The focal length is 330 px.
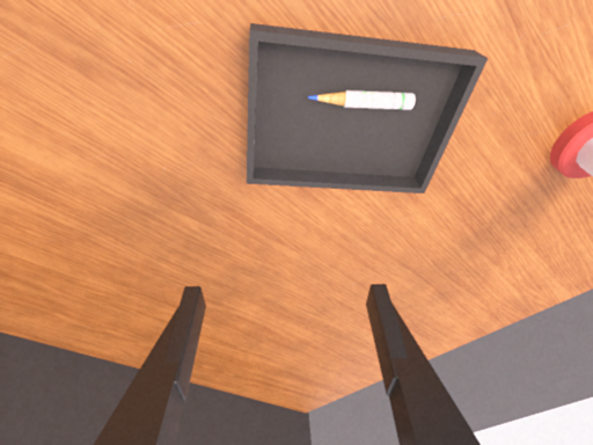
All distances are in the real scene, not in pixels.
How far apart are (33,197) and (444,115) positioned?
1.658ft

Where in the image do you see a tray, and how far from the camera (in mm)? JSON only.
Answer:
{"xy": [344, 133], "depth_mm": 378}

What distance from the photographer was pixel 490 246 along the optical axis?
53.5 centimetres

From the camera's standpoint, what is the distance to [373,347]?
2.439 ft

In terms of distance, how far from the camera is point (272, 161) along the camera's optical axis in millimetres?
396

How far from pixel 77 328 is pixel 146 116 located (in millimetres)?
476

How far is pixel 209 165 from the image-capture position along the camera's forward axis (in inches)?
15.61

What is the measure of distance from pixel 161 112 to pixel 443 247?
0.450m

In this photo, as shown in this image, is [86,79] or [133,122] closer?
[86,79]

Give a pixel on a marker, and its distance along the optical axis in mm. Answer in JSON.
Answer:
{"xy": [368, 100], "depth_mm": 337}

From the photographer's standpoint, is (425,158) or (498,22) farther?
(425,158)

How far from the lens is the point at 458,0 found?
0.299 m

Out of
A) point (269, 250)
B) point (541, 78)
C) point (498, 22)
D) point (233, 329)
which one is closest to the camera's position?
point (498, 22)

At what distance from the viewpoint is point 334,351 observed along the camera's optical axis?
0.745 meters

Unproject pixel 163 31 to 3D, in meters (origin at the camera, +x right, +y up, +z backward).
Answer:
(-0.122, 0.175, -0.300)

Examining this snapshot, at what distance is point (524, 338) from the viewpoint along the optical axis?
232.0cm

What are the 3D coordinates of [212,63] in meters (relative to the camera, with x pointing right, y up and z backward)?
(-0.082, 0.156, -0.320)

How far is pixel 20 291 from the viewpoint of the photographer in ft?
1.733

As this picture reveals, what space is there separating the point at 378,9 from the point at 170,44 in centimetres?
19.5
